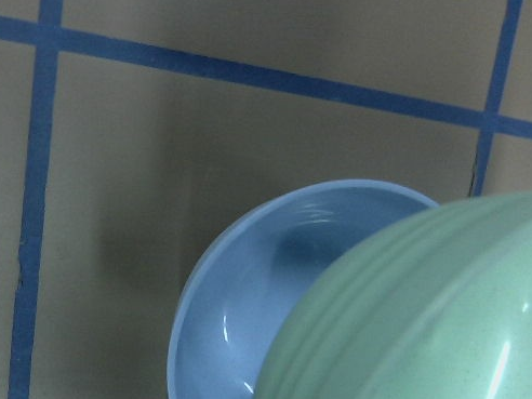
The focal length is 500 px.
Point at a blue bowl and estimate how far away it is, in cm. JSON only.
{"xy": [242, 319], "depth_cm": 25.8}
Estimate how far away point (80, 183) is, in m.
0.239
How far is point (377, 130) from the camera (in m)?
0.269
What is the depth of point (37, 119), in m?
0.229
